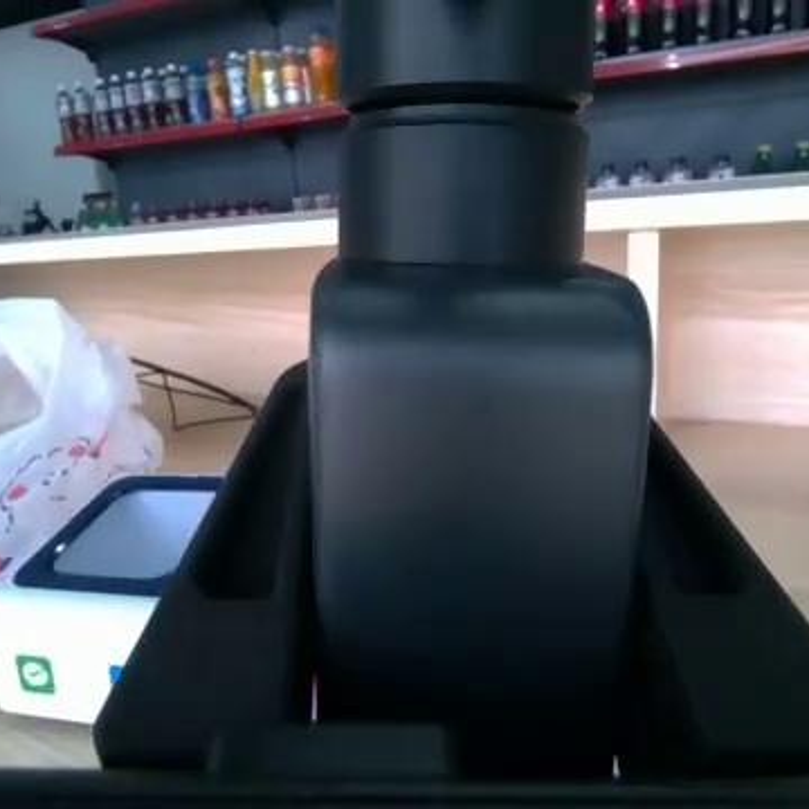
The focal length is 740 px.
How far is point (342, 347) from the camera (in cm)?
7.3
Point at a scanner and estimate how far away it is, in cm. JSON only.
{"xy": [104, 607], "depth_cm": 28.6}
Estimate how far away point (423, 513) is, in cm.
7.5
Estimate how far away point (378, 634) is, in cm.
7.9
